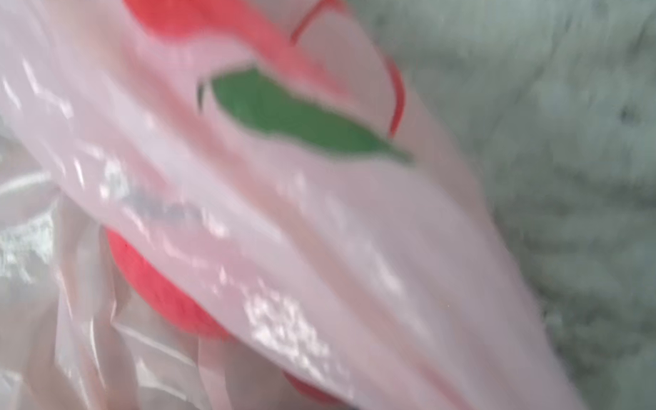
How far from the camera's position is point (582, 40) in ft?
0.788

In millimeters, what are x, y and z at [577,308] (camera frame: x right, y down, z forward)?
(85, 37, 201)

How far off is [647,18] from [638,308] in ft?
0.363

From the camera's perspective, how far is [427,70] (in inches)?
9.22

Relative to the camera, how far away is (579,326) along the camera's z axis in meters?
0.199

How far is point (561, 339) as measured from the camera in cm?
19.7

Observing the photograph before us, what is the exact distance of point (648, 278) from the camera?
0.676 ft

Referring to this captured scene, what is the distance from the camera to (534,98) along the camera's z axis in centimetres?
23.1

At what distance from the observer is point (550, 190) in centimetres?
21.7

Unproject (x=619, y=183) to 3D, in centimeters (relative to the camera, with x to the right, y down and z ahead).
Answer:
(10.3, -0.5, 21.9)

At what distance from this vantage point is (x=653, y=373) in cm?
19.4

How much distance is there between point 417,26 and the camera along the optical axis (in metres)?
0.242

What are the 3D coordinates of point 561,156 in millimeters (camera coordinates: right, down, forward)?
(85, -15, 222)
